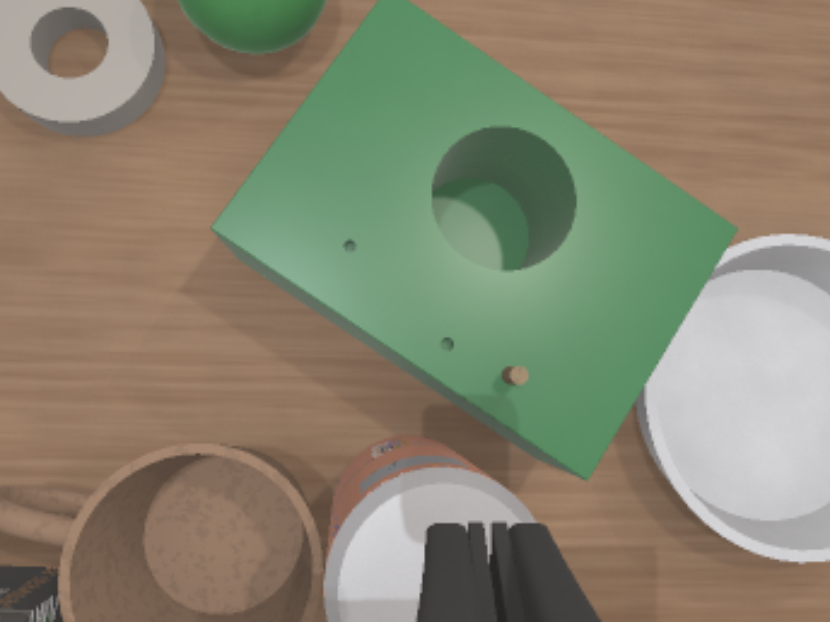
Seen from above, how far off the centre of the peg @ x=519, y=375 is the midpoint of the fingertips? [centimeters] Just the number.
4.5
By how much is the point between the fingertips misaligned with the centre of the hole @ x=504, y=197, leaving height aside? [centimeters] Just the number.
9.9
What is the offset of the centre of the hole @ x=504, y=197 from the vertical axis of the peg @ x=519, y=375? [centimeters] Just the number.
6.6
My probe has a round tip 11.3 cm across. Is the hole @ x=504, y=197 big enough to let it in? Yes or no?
No
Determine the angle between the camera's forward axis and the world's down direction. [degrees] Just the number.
7
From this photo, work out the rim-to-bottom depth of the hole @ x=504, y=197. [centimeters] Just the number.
7.1
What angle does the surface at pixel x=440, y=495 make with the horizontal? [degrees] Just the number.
2
